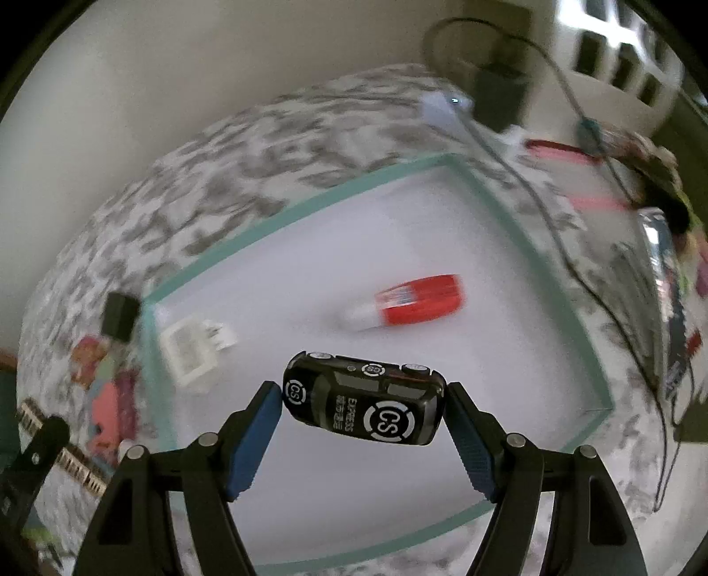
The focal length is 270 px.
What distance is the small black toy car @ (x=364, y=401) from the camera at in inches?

3.8

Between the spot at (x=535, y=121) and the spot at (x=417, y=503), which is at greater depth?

spot at (x=535, y=121)

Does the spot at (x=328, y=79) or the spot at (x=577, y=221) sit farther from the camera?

spot at (x=328, y=79)

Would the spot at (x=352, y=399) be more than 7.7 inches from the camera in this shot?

no

